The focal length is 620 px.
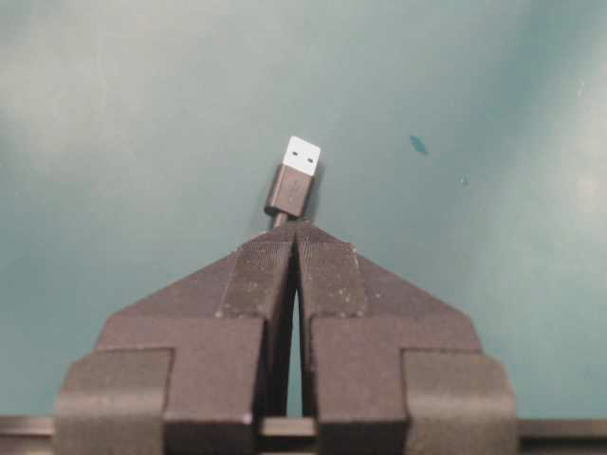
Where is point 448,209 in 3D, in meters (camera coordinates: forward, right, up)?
(0.210, 0.050, 0.009)

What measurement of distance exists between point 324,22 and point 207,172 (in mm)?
73

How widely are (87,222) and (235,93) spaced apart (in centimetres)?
6.7

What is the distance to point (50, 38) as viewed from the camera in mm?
209

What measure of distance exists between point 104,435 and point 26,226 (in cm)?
14.3

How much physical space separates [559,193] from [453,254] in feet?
0.14

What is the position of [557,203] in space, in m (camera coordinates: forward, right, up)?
(0.206, 0.086, 0.011)

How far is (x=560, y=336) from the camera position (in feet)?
0.61

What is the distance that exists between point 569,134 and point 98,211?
16.3cm

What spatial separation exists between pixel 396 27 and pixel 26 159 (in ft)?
0.46

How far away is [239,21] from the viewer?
222 mm

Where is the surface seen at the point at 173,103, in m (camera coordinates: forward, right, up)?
(0.211, -0.043, 0.045)

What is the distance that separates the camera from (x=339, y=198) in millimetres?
212

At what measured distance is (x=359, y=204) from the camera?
211 millimetres

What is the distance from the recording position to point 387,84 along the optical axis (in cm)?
22.5

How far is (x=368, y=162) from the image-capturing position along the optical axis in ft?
0.71

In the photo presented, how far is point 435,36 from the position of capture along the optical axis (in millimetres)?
230

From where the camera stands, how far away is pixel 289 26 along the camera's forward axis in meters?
0.23
